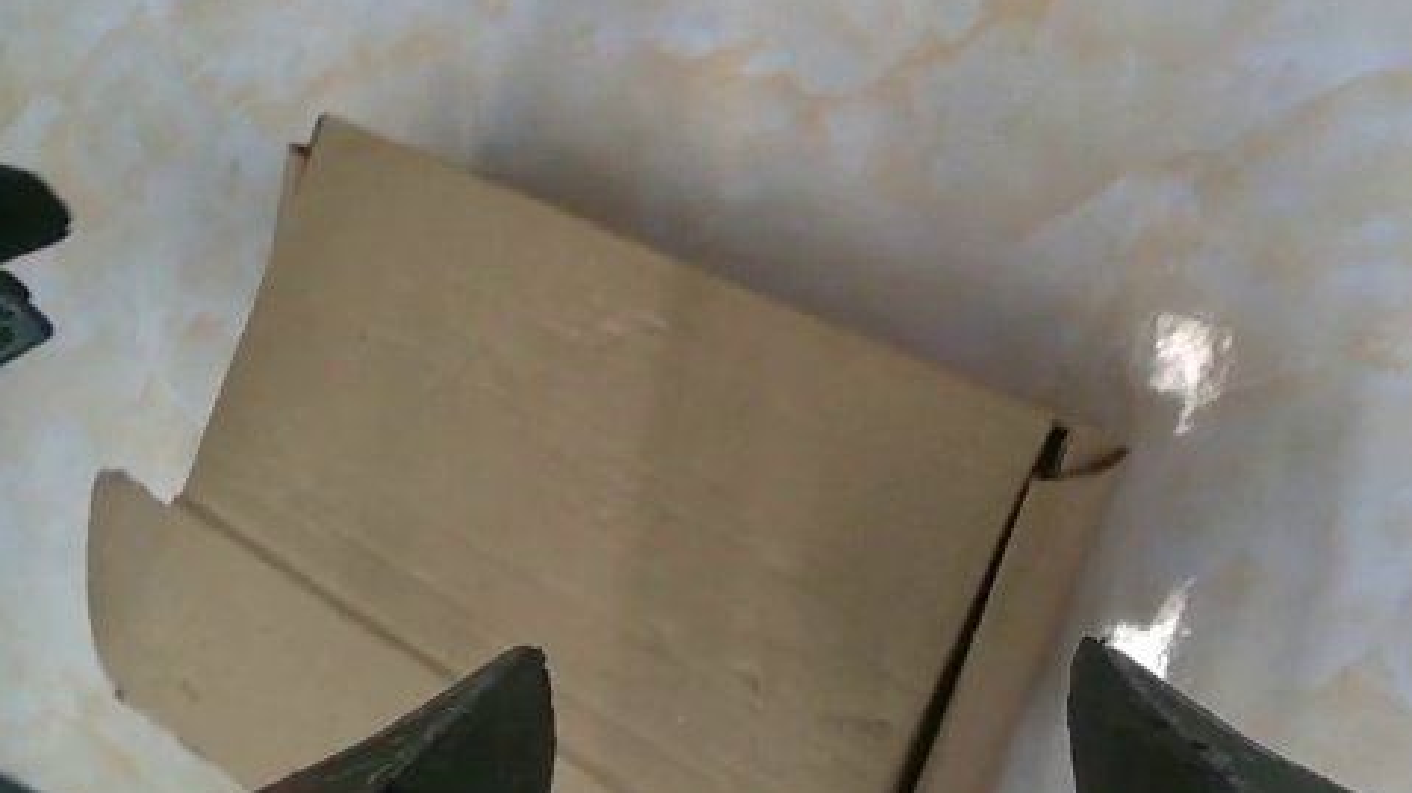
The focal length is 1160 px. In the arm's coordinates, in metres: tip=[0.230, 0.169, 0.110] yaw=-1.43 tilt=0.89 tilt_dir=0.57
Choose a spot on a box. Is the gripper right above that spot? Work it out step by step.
Box: pixel (788, 552)
Where the gripper would land: (939, 614)
Error right in the picture ≈ -0.028 m
Error up in the picture ≈ 0.008 m
Picture right, in the arm's axes = (cos(yaw), sin(yaw)) = (cos(-1.43), sin(-1.43)) = (0.140, -0.990)
Picture up, in the arm's axes = (-sin(yaw), cos(yaw)) = (0.990, 0.140)
Move = error right · picture right + error up · picture up = -0.028 · (0.140, -0.990) + 0.008 · (0.990, 0.140) = (0.004, 0.029) m
Target = tip + move = (0.230, 0.169) + (0.004, 0.029) = (0.234, 0.198) m
Length of the move = √(0.004² + 0.029²) = 0.029 m
Lined up (within 0.02 m)? 0.029 ≥ 0.02, so no
